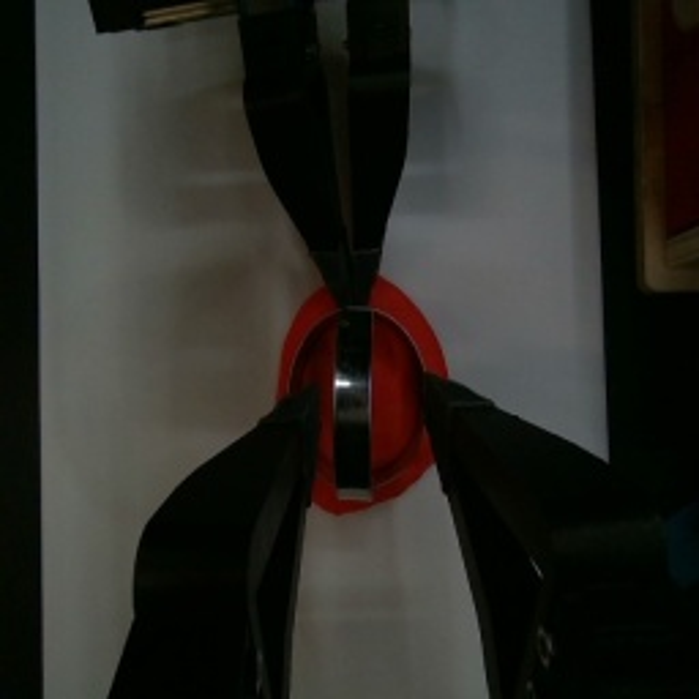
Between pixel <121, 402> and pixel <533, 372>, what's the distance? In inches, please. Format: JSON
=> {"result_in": 8.0}
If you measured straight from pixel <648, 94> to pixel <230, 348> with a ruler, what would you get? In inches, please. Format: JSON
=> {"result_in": 8.5}
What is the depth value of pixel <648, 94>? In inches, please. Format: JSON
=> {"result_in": 7.7}
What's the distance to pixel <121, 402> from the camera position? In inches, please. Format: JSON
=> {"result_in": 8.4}
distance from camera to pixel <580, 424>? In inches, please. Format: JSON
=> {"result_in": 7.7}
